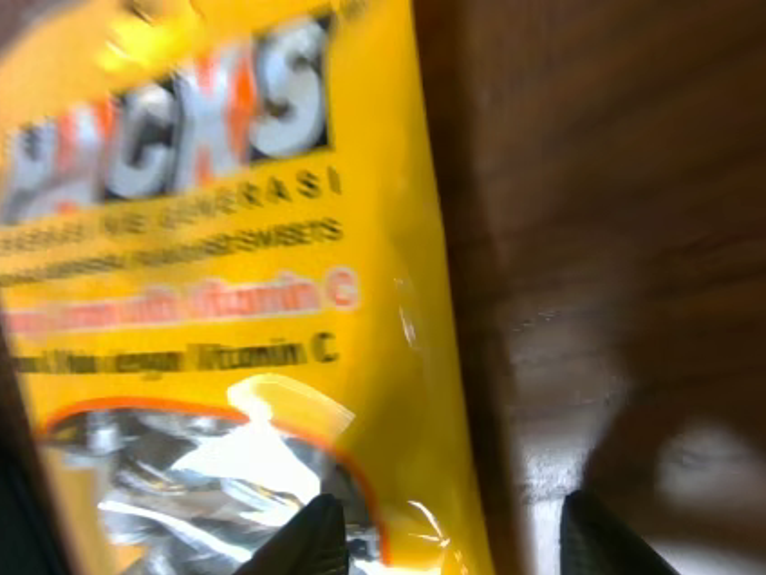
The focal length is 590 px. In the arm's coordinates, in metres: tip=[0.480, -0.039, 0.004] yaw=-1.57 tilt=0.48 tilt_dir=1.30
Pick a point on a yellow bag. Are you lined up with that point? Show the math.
Yellow bag: at (208, 234)
Going straight down, the gripper lands at: (445, 538)
Offset right in the picture ~ -0.038 m
Offset up in the picture ~ 0.048 m
Picture right, in the arm's axes = (cos(yaw), sin(yaw)) = (cos(-1.57), sin(-1.57)) = (0.001, -1.000)
Picture up, in the arm's axes = (-sin(yaw), cos(yaw)) = (1.000, 0.001)
Move = offset right * picture right + offset up * picture up = -0.038 * (0.001, -1.000) + 0.048 * (1.000, 0.001) = (0.048, 0.038) m
New position = tip + move = (0.480, -0.039) + (0.048, 0.038) = (0.528, -0.001) m
Length of the move = sqrt(0.048**2 + 0.038**2) = 0.061 m
Lined up (within 0.02 m)? 0.061 >= 0.02, so no
